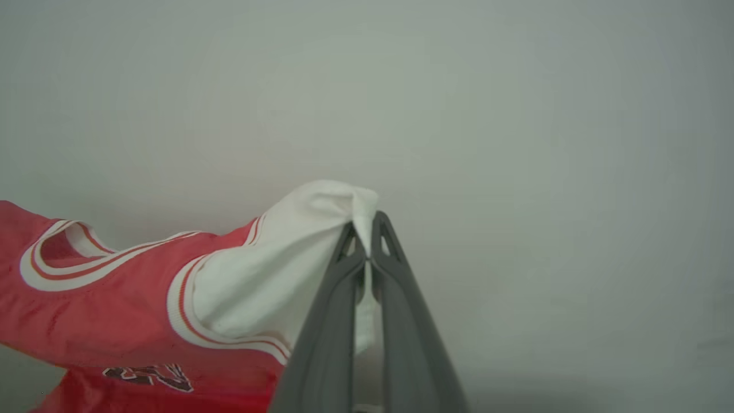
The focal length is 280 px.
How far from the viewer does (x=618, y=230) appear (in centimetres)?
25.1

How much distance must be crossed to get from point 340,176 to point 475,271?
174mm

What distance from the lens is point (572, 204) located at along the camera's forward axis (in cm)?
24.4

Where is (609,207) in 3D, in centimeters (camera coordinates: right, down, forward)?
(21.7, 0.4, 24.1)

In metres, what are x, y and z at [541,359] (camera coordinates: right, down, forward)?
(0.231, 0.205, 0.357)

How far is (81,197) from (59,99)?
11.6cm

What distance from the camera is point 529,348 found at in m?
0.348

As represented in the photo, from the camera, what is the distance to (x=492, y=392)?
410 millimetres

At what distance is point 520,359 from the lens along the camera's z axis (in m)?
0.362

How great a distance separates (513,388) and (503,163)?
36.3 cm

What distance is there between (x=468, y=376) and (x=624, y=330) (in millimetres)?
204

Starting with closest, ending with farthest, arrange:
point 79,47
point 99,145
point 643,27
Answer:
point 643,27 < point 79,47 < point 99,145

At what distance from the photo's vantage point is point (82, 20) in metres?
0.216

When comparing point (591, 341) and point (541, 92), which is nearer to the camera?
point (541, 92)

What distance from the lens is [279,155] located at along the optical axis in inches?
10.03

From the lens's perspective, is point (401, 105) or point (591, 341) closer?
point (401, 105)

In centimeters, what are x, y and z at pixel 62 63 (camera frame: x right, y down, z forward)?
(-27.4, -12.6, 23.5)

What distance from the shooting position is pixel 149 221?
31.5 cm

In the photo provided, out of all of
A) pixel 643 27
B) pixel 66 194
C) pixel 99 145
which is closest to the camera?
pixel 643 27

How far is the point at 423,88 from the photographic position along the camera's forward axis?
0.214 meters

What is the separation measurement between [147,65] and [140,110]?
0.044m

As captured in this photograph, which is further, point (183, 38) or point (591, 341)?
point (591, 341)

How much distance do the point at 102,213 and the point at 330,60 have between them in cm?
32.7
